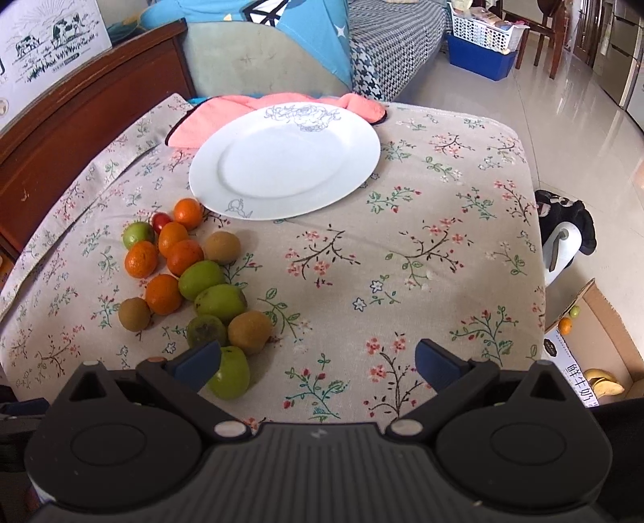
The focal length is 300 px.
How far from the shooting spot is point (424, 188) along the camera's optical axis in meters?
0.272

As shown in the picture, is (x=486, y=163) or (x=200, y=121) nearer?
(x=486, y=163)

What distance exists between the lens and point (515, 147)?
0.312 m

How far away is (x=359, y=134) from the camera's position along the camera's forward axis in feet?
1.000

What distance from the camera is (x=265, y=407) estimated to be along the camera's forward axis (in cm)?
17.7

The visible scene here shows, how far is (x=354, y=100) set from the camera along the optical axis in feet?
1.104

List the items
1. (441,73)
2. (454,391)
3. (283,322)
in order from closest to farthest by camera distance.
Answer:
(454,391), (283,322), (441,73)

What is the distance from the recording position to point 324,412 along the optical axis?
173mm

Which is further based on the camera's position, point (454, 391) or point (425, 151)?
point (425, 151)

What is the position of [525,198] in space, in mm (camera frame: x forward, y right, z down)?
(256, 220, -77)

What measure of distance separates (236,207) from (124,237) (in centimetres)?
11.7

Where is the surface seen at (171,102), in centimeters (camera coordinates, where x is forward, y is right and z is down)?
(43.1, -26.3, -30.3)

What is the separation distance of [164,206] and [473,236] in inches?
12.34

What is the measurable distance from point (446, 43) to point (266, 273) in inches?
76.14

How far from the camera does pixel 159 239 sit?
0.238 metres

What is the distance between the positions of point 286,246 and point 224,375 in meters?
0.117

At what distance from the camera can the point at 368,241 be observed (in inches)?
9.41

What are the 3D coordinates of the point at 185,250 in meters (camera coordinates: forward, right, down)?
(0.220, -0.104, -0.016)

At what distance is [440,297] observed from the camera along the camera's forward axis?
20.8 cm

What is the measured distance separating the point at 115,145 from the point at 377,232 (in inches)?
16.28

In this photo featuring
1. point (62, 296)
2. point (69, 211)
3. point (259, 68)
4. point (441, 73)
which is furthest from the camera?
point (441, 73)

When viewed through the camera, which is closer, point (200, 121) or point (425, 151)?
point (425, 151)

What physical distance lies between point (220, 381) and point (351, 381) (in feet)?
0.270
